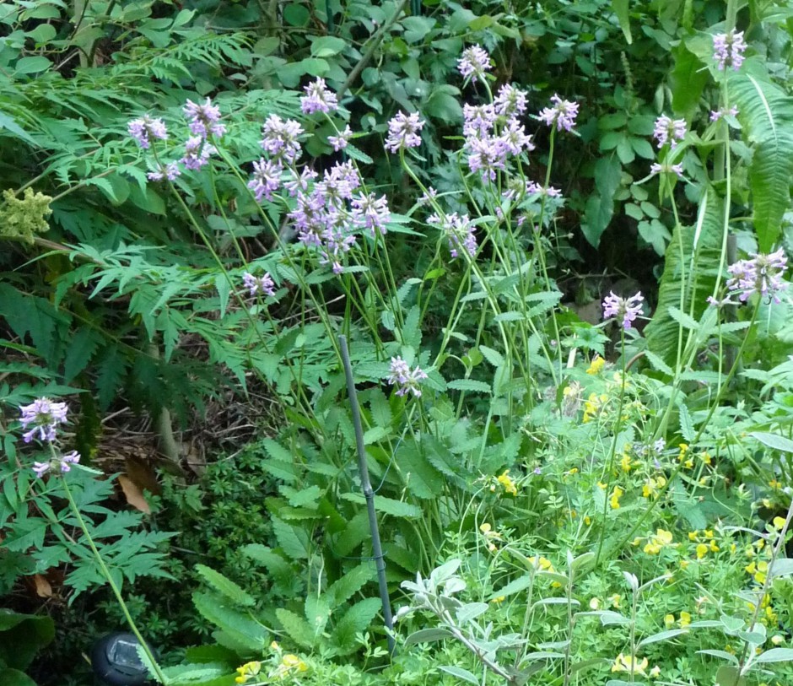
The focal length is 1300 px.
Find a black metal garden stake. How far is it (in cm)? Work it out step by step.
Pixel: (369, 493)
Edges: (343, 336), (391, 652)
Apparent size = sqrt((391 - 343)^2 + (652 - 336)^2) = 320 px
Real size: about 37.9 cm
Depth = focal length * real size / apparent size = 1300 * 37.9 / 320 = 154.0 cm
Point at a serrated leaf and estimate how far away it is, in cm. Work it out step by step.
Pixel: (225, 586)
Edges: (195, 565), (253, 605)
Apparent size = sqrt((253 - 195)^2 + (605 - 565)^2) = 70 px
Real size: about 9.2 cm
Depth = focal length * real size / apparent size = 1300 * 9.2 / 70 = 170.9 cm
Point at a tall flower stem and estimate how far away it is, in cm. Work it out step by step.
Pixel: (110, 578)
Edges: (50, 445), (163, 683)
Apparent size = sqrt((163 - 50)^2 + (683 - 445)^2) = 263 px
Real size: about 30.2 cm
Depth = focal length * real size / apparent size = 1300 * 30.2 / 263 = 149.3 cm
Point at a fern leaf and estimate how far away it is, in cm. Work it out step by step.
Pixel: (697, 267)
Edges: (658, 355), (715, 195)
Apparent size = sqrt((715 - 658)^2 + (355 - 195)^2) = 170 px
Real size: about 29.5 cm
Depth = focal length * real size / apparent size = 1300 * 29.5 / 170 = 225.6 cm
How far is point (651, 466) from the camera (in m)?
1.700
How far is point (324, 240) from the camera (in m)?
1.698
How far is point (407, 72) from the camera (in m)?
2.861
